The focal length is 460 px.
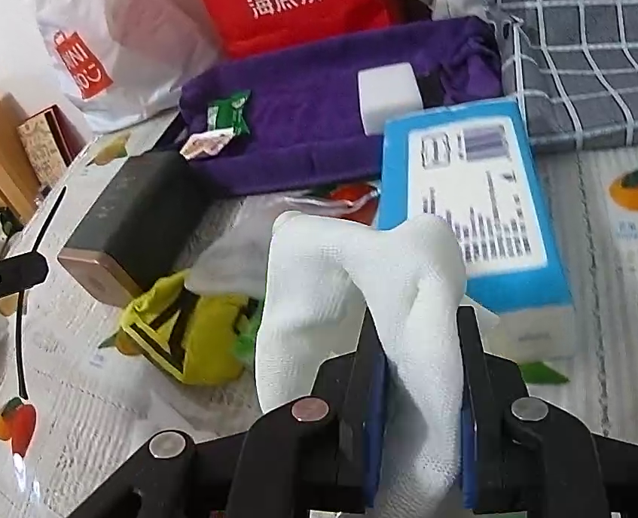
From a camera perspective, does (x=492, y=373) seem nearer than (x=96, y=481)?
Yes

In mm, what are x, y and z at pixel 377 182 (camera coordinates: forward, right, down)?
(346, 44, -58)

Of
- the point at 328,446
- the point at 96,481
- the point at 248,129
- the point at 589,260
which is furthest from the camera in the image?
the point at 248,129

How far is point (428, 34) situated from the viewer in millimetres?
430

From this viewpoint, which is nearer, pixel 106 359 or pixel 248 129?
pixel 106 359

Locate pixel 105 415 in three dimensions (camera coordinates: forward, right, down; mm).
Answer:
(298, -158, 115)

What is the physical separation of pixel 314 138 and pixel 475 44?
0.17 m

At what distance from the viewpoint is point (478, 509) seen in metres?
0.07

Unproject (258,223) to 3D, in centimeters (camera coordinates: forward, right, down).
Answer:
(36.4, -4.8, -2.7)

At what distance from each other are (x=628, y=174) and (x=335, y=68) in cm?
33.8

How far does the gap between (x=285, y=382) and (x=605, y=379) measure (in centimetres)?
15.7

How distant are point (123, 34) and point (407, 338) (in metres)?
0.55

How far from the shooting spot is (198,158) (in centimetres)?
41.7

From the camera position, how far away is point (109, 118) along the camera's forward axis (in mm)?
608

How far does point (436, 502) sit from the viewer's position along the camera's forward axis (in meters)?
0.09

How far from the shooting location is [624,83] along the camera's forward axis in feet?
0.92

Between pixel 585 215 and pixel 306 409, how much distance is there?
24.3 cm

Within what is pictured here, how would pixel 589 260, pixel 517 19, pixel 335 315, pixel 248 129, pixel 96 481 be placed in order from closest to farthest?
pixel 335 315 < pixel 589 260 < pixel 96 481 < pixel 517 19 < pixel 248 129

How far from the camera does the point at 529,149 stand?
23.0 centimetres

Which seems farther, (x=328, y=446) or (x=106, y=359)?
(x=106, y=359)

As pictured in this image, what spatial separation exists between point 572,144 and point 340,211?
0.570 feet

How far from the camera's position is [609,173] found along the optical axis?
263 millimetres

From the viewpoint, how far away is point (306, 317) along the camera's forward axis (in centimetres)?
13.6
